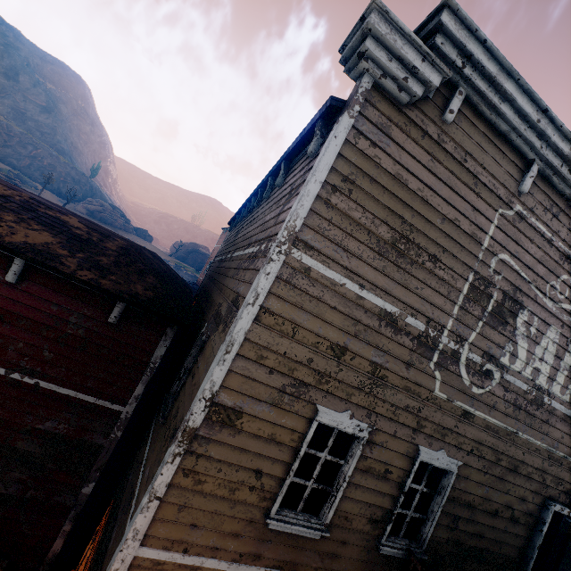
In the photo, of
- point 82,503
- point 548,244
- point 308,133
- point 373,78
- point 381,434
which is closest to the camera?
point 373,78

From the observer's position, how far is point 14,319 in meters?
5.21

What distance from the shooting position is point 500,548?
17.5 feet

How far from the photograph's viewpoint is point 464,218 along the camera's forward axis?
4.54 meters

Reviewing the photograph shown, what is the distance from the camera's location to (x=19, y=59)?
58.5m

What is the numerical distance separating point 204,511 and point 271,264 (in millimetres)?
3208

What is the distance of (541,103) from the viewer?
14.3ft

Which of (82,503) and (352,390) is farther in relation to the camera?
(82,503)

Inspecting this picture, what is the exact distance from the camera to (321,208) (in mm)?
3775

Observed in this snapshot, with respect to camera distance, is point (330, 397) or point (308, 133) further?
point (308, 133)

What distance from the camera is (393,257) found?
13.7 feet

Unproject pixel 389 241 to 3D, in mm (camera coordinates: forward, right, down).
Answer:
(4121, 1500, -637)

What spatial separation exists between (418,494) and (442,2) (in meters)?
7.23

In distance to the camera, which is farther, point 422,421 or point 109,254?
point 109,254

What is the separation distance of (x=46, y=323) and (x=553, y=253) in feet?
31.1

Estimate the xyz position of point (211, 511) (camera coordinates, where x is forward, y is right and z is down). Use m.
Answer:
(3.58, -0.93, 2.84)

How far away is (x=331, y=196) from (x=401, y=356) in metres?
2.58

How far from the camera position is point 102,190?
59750 millimetres

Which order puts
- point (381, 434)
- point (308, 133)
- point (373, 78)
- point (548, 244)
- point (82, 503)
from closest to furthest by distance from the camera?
point (373, 78) < point (381, 434) < point (308, 133) < point (548, 244) < point (82, 503)

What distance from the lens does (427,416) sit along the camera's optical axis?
4555mm

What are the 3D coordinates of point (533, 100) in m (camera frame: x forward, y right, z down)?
(4.35, 3.78, -2.82)

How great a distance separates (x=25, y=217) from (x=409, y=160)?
292 inches

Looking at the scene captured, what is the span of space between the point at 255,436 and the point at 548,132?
20.9 feet
